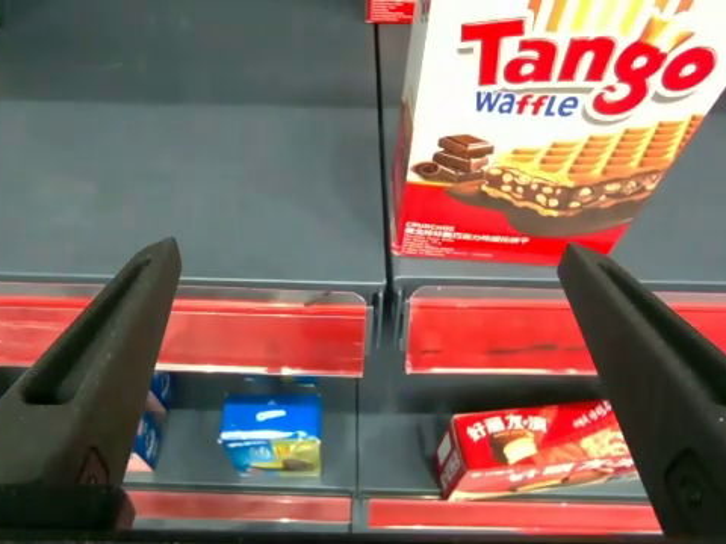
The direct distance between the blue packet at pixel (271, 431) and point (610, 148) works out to 388 mm.
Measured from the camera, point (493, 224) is 216 mm away.
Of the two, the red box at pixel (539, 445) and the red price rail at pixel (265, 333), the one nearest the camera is the red price rail.
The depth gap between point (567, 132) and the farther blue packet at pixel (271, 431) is 290 mm.
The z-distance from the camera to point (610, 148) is 181 mm.
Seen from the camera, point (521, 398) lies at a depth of 627 mm.
